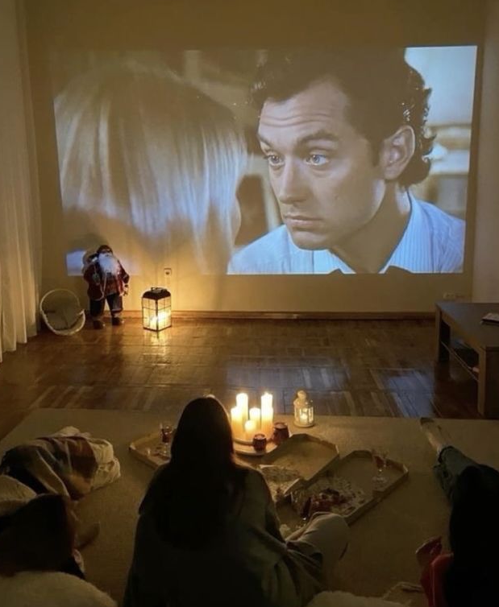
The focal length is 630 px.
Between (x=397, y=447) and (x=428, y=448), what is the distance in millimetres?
136

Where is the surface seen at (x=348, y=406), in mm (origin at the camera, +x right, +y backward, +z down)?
(524, -3340, 547)

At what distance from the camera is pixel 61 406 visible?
337 centimetres

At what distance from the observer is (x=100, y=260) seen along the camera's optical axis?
195 inches

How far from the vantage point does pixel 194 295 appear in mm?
5269

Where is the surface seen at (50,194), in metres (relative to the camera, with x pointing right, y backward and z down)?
(-1.64, -5.14, -0.90)

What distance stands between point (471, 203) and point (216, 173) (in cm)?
207

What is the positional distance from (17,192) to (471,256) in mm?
3561

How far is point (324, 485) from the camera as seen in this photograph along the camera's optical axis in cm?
250

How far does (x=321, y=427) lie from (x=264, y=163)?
2.60m

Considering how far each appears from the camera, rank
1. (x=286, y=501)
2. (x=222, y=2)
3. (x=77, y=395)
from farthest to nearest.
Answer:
(x=222, y=2) > (x=77, y=395) > (x=286, y=501)

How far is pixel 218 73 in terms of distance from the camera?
16.0 feet

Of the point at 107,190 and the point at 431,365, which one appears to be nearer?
the point at 431,365

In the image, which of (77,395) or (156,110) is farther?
(156,110)

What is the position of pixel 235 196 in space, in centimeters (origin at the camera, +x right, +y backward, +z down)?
(-11, -507, -87)

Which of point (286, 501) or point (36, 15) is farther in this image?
point (36, 15)

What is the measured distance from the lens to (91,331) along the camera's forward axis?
489cm

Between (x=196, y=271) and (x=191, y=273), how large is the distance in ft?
0.14

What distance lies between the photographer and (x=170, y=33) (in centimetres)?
485

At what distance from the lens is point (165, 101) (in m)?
4.95

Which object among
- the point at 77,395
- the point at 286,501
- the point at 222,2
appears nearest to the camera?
the point at 286,501

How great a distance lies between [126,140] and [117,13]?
3.19ft

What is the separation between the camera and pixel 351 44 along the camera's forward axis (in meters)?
4.77
